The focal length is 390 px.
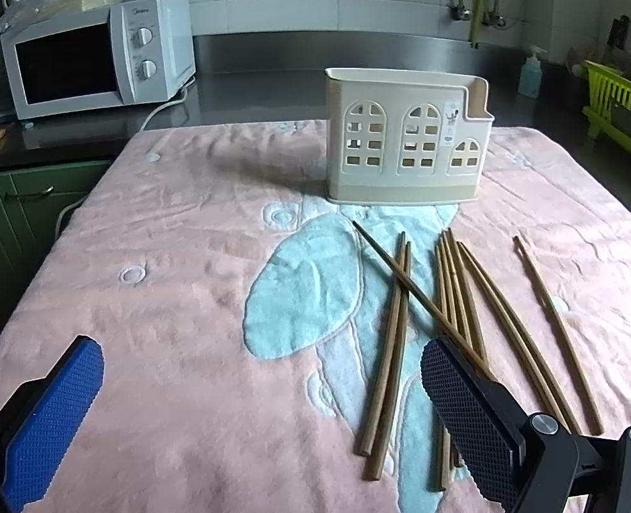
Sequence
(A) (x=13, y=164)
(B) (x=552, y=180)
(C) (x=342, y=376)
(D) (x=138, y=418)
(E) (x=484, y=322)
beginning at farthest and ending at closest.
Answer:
(A) (x=13, y=164) > (B) (x=552, y=180) > (E) (x=484, y=322) > (C) (x=342, y=376) > (D) (x=138, y=418)

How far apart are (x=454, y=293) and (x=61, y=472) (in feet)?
1.09

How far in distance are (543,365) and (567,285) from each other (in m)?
0.12

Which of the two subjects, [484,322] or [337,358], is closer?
[337,358]

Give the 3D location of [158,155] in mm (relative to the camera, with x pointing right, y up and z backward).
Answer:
(-232, 150, -542)

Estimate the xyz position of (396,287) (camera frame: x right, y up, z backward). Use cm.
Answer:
(7.0, -2.7, -33.4)

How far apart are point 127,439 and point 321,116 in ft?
2.11

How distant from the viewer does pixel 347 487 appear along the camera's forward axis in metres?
0.21

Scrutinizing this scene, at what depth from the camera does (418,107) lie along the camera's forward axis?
1.241ft

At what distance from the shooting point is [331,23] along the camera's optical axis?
102.4 cm

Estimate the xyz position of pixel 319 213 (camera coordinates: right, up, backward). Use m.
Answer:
(0.005, 0.047, -0.429)

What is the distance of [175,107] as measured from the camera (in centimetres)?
77.3

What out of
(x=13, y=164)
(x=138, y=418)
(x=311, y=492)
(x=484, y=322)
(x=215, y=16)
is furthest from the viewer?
(x=215, y=16)

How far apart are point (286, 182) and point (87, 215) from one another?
0.25 metres

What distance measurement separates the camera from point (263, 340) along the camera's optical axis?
29.1 centimetres

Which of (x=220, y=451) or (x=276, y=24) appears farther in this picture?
(x=276, y=24)

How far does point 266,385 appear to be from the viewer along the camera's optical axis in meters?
0.26

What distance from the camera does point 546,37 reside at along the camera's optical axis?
94.7 cm

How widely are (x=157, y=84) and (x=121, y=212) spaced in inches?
18.81

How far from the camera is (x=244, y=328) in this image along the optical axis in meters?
0.30

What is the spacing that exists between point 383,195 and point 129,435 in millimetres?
352

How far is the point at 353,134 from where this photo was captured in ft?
1.31

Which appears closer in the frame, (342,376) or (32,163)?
(342,376)
